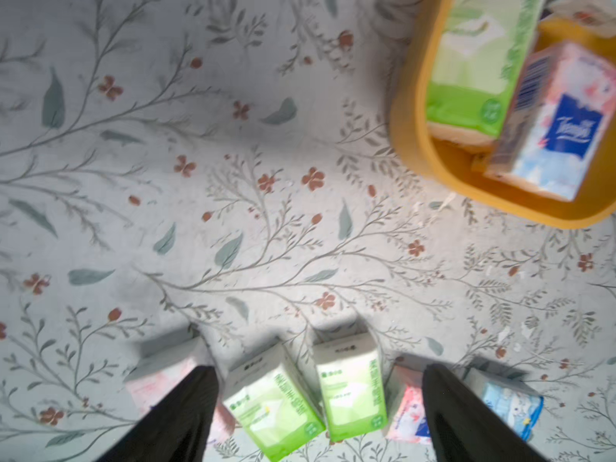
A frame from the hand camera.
Which way the box at [348, 358] moves to reach the floral-patterned table cover at [181, 188], left or right in the image: left.
The answer for where the lime green plastic-wrapped tissue packet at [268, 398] is vertically in the image relative to the floral-patterned table cover at [181, 188] is down.
Vertical direction in the photo, the box at [348, 358] to the floral-patterned table cover at [181, 188]: up.
